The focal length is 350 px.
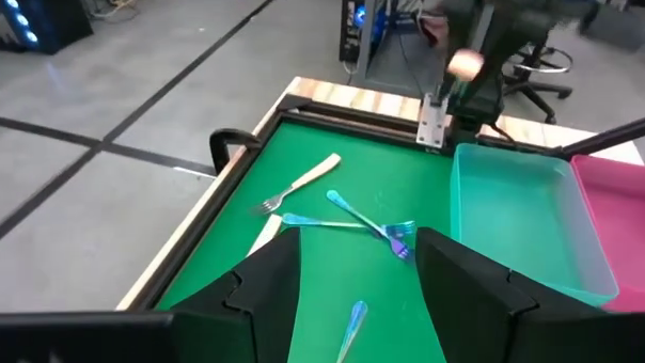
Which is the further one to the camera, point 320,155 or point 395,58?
point 395,58

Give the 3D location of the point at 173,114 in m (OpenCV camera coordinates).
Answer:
(-0.915, -0.410, 2.130)

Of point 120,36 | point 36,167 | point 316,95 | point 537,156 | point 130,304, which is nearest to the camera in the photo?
point 130,304

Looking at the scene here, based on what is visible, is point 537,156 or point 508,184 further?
point 508,184

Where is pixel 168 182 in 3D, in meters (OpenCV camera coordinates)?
(-0.775, 0.003, 1.742)

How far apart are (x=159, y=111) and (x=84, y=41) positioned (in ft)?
4.29

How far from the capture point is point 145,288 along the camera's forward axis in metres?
0.45

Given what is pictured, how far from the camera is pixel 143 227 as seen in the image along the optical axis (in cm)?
154.6

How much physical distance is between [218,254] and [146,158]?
1589mm

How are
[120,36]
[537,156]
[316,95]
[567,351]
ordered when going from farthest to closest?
[120,36], [316,95], [537,156], [567,351]

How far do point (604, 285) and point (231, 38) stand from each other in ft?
9.86

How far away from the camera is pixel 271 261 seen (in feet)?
0.26

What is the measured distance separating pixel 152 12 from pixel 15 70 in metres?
1.25

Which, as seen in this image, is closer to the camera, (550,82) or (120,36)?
(550,82)

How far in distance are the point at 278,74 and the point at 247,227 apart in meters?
2.15

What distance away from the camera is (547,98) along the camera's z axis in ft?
7.71

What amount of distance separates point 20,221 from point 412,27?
2.63 m

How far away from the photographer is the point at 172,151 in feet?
6.25

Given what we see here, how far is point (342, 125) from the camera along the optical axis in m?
0.70

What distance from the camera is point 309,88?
0.81 m

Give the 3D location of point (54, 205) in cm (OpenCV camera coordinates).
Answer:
(-125.5, 11.3, 162.2)

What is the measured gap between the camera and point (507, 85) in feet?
7.50

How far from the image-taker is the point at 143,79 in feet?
7.90
